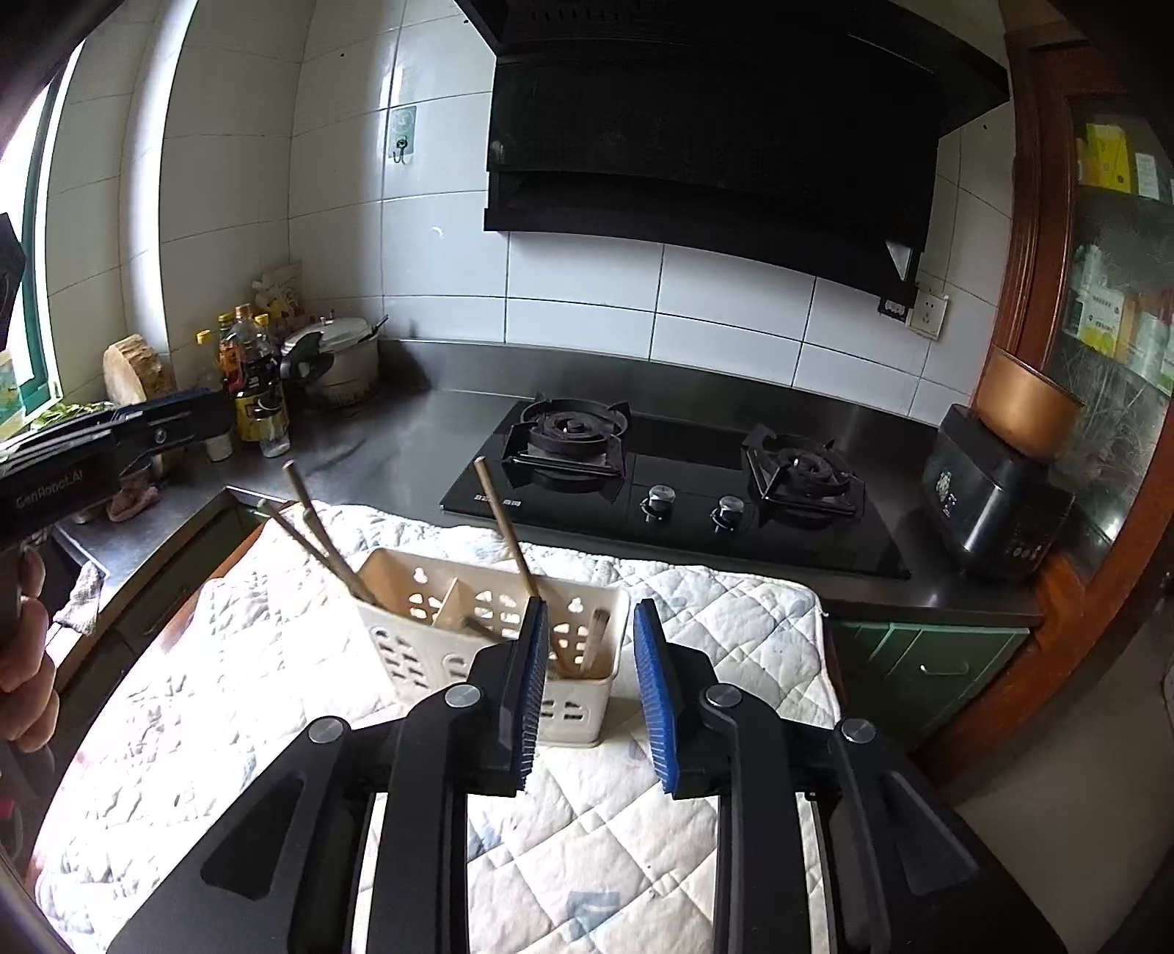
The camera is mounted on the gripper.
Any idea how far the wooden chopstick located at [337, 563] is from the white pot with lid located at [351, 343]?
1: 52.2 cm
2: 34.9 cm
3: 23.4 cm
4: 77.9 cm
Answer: 4
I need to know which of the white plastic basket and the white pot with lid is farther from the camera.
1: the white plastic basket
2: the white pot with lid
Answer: 2
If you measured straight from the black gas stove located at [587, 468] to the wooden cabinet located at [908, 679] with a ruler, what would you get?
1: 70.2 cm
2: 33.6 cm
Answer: 1
